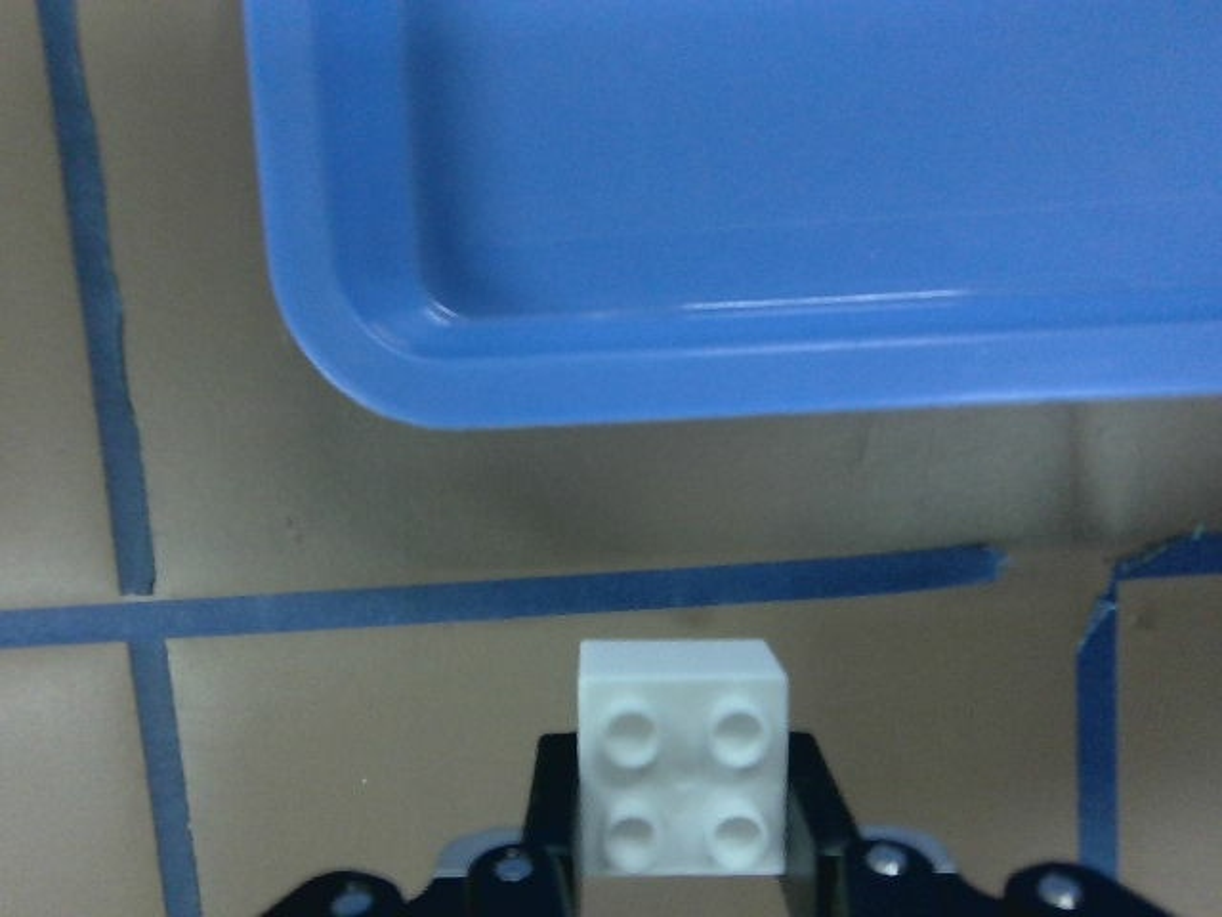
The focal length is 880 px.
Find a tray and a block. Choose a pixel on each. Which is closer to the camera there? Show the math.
Tray: pixel (548, 211), depth ≈ 21.2 cm
Block: pixel (680, 717), depth ≈ 14.1 cm
Depths: 14.1 < 21.2
Closer: block
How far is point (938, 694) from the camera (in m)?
0.22
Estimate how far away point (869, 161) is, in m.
0.21
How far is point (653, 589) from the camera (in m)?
0.22
